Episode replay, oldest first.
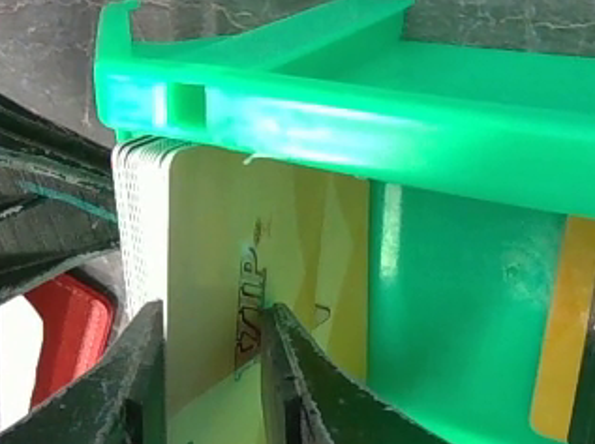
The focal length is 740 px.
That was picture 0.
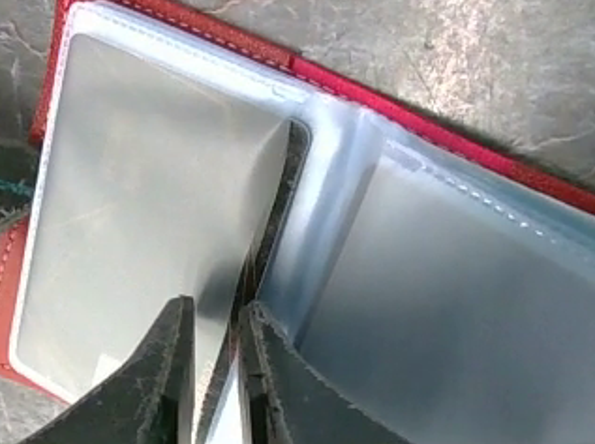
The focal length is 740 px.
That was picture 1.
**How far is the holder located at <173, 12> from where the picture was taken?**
Approximately 5.8 inches.

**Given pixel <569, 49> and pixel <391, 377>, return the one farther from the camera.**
Pixel <391, 377>.

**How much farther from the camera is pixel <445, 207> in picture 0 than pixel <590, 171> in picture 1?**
2.1 inches.

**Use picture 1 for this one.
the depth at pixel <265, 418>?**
Approximately 3.5 inches.

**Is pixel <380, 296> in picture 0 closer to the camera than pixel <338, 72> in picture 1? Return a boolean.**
False

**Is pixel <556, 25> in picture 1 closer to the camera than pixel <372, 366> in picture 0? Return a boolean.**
True

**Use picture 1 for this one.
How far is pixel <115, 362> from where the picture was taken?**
Approximately 6.6 inches.

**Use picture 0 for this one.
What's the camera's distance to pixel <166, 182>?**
Approximately 4.3 inches.

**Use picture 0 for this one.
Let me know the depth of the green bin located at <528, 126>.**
Approximately 3.2 inches.

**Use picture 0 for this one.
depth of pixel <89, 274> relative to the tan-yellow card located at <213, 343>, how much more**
Approximately 4.6 inches.

